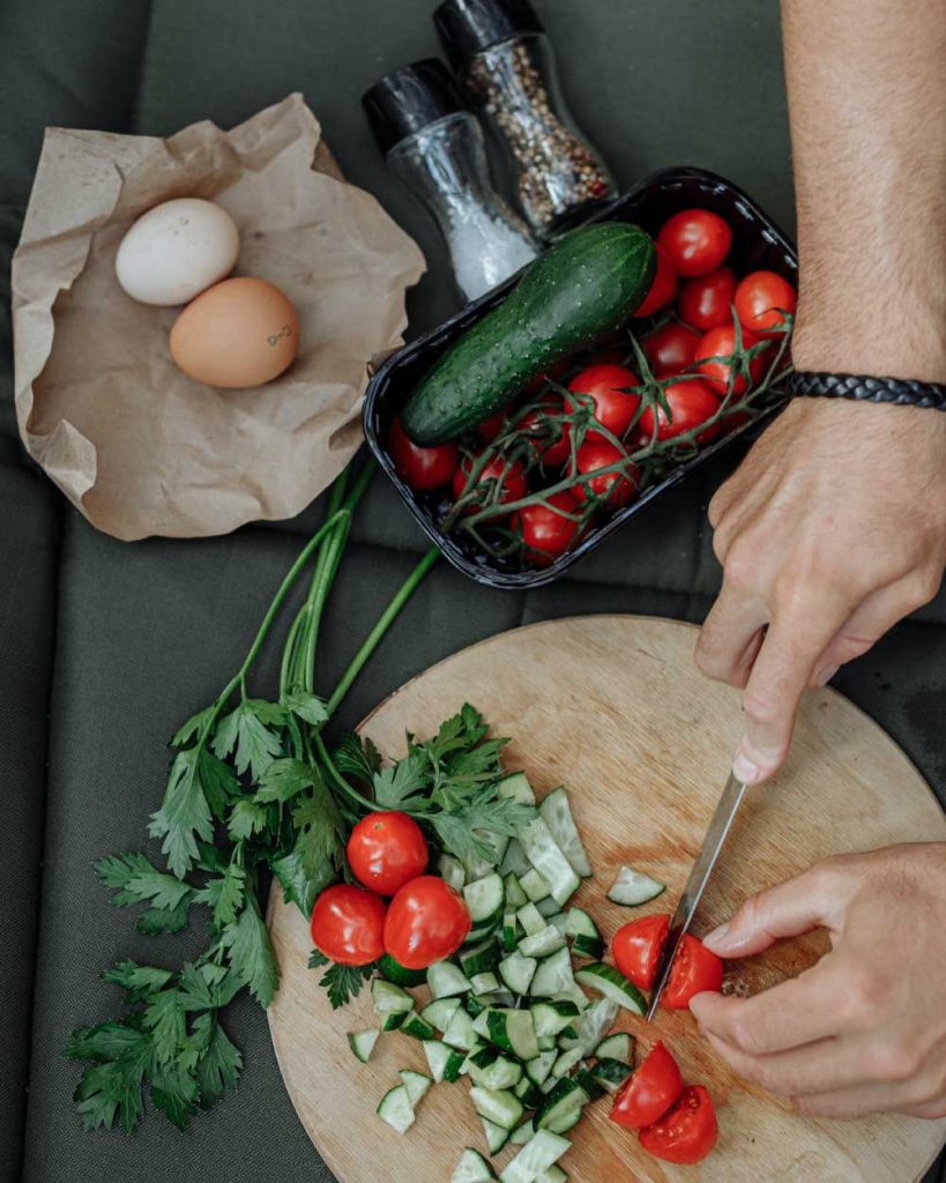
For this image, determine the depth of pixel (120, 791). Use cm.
79.0 centimetres
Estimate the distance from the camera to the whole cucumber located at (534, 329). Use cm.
73.2 centimetres
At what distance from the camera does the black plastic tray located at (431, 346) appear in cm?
76.3 centimetres
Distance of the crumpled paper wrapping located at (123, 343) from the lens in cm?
80.1 centimetres
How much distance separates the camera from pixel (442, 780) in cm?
74.7 centimetres
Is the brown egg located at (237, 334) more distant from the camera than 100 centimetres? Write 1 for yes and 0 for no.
0
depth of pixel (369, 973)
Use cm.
75.2 centimetres
